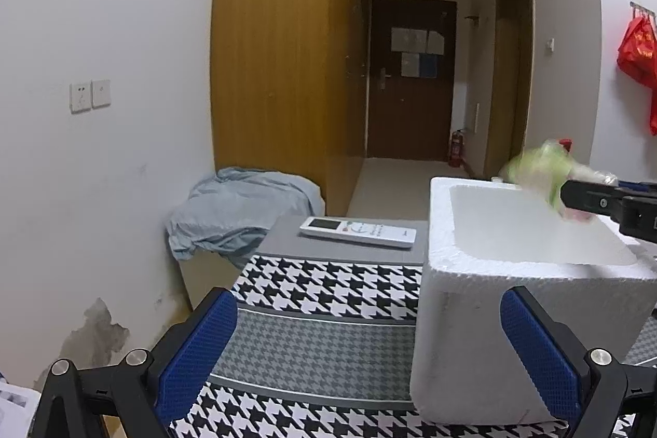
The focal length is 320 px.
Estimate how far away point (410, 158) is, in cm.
405.5
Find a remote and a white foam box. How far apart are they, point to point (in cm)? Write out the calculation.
Remote: at (317, 227), depth: about 54.1 cm
White foam box: at (496, 238), depth: about 31.8 cm
Gap in the image plane: about 22.1 cm
Depth gap = 54.1 - 31.8 = 22.3 cm
Straight-line distance = sqrt(gap in the image plane^2 + depth gap^2) = sqrt(22.1^2 + 22.3^2) = 31.4 cm
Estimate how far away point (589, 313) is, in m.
0.155
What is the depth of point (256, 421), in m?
0.211
